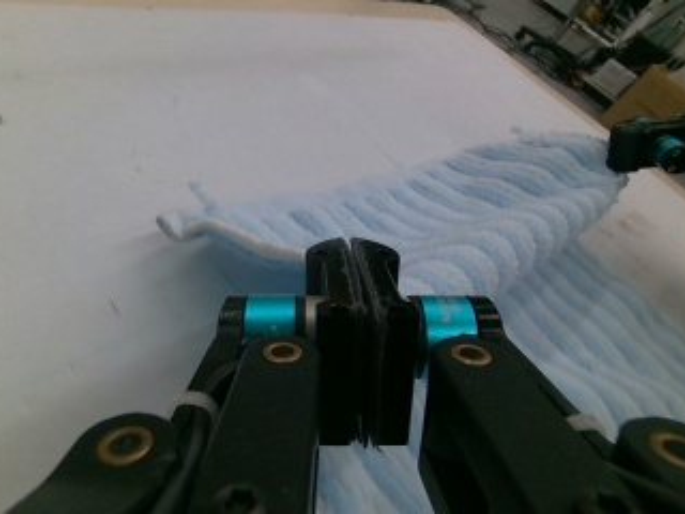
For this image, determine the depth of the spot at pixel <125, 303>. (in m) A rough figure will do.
around 0.15m
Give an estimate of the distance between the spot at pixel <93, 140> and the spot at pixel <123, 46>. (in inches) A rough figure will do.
around 3in
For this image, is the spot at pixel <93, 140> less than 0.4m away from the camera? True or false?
true
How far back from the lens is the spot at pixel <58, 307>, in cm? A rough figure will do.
around 14cm
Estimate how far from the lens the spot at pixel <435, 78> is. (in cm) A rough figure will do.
around 42cm
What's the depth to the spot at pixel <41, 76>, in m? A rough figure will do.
around 0.21m
